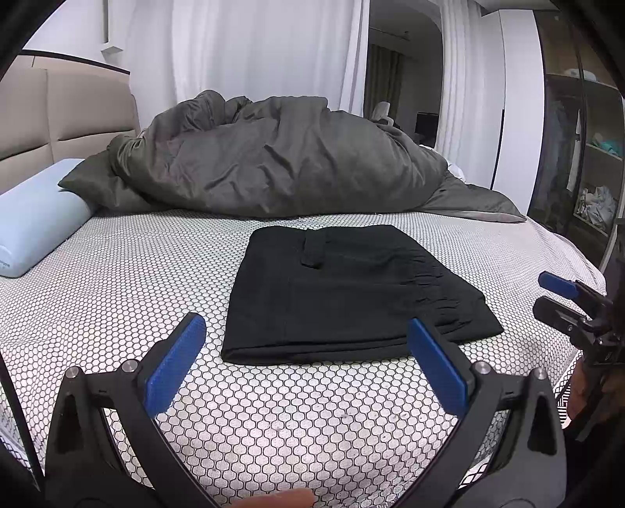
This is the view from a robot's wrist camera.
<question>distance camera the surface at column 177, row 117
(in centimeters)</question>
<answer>65.2</answer>
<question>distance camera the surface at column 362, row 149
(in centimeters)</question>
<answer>59.8</answer>
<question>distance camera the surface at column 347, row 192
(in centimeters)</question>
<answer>60.9</answer>
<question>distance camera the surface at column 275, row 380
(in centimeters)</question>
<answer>21.6</answer>
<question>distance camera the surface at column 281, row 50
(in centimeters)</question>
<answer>155.2</answer>
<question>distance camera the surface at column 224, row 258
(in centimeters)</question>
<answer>41.7</answer>
